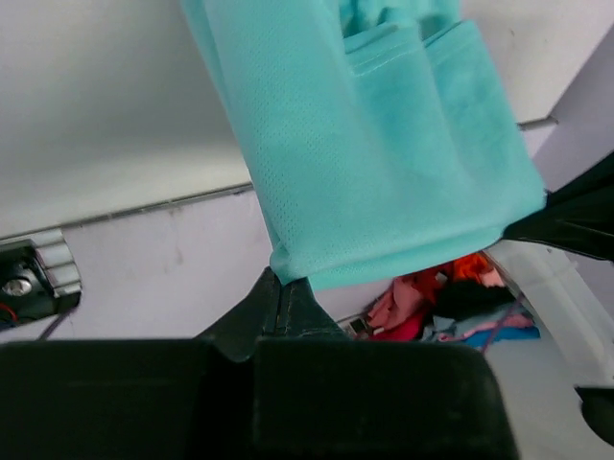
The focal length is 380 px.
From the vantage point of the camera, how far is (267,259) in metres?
0.506

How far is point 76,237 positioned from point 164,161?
0.102 meters

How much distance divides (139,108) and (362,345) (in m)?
0.289

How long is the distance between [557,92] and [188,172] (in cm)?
58.8

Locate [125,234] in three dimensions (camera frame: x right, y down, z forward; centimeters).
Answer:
(-16.2, 0.1, 34.8)

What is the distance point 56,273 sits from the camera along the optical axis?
0.343 m

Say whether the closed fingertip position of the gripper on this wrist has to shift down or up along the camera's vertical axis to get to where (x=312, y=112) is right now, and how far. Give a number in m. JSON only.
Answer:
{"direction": "up", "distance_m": 0.066}

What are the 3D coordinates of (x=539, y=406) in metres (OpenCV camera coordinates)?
(0.583, 0.421, 0.904)

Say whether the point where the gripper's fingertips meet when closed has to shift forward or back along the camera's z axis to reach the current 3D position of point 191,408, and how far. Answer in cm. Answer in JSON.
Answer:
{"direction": "back", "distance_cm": 11.2}

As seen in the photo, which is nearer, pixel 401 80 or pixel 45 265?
pixel 401 80

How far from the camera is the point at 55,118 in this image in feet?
0.823

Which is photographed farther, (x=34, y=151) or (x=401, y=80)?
(x=34, y=151)

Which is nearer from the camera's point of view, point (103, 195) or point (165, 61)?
point (165, 61)

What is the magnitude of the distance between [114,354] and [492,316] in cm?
89.6

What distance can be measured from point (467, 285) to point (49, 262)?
73.4cm

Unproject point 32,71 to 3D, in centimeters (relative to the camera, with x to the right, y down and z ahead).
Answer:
(-16.2, -9.9, 22.6)

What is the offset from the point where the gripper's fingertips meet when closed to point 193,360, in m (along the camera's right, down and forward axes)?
(-0.006, -0.004, -0.111)

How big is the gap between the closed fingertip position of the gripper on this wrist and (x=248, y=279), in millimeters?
380

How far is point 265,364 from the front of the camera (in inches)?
1.44

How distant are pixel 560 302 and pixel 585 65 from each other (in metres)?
0.416

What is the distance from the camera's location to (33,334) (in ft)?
1.275

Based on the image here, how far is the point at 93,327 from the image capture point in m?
0.424

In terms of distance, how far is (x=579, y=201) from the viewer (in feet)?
0.842

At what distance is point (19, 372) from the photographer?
3.3cm

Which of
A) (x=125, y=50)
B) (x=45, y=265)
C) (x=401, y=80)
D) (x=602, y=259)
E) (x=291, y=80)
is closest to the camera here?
(x=291, y=80)

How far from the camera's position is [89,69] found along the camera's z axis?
240 millimetres

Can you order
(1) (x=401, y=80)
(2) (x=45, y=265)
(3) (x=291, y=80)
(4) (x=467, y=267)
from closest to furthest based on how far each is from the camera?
(3) (x=291, y=80) → (1) (x=401, y=80) → (2) (x=45, y=265) → (4) (x=467, y=267)
